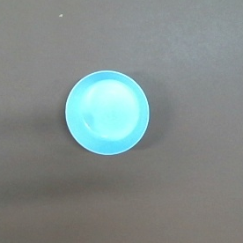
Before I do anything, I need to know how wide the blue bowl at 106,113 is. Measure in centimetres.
I'd estimate 12.5 centimetres.
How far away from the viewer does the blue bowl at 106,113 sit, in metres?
It's about 0.527 metres away.
